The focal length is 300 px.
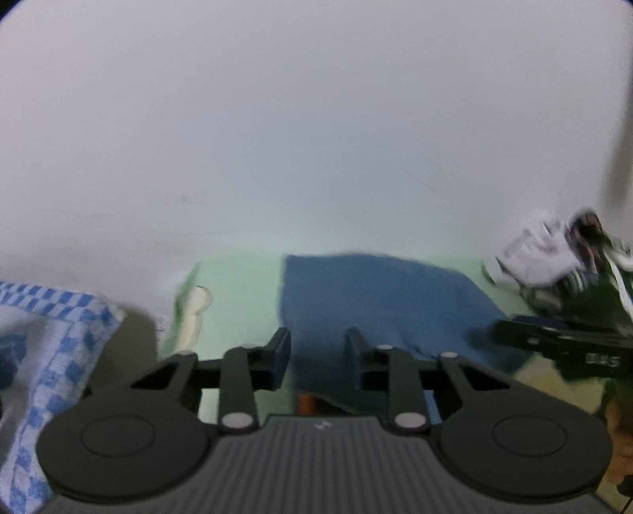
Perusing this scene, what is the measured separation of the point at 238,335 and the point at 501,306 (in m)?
0.349

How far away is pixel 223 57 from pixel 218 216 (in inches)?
7.41

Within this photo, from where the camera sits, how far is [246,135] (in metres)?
0.295

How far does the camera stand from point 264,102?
0.279m

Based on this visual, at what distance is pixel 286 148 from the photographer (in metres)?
0.313

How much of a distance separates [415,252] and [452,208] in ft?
0.286

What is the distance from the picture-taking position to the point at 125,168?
275mm

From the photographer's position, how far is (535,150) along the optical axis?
369 millimetres

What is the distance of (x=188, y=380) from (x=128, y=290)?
1.221ft

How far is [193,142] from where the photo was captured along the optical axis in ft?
0.930

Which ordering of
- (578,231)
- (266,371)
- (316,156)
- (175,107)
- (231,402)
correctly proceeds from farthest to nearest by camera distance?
(578,231) > (316,156) > (175,107) > (266,371) > (231,402)

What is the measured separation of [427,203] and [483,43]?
249mm

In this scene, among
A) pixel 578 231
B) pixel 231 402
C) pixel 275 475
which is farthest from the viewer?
pixel 578 231

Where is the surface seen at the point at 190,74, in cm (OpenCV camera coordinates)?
(-14.3, -19.8, 24.1)

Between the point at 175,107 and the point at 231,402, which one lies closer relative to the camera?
the point at 231,402

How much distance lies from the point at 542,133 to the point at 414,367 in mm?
488

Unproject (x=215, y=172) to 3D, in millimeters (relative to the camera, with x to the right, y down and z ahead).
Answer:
(-126, -102, 309)

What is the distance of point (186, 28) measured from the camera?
0.684ft

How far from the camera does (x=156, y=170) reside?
288mm

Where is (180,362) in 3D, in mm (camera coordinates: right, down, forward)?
(-48, 33, 85)

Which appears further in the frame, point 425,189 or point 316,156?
point 425,189

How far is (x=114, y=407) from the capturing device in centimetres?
5.2

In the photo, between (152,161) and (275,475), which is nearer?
(275,475)
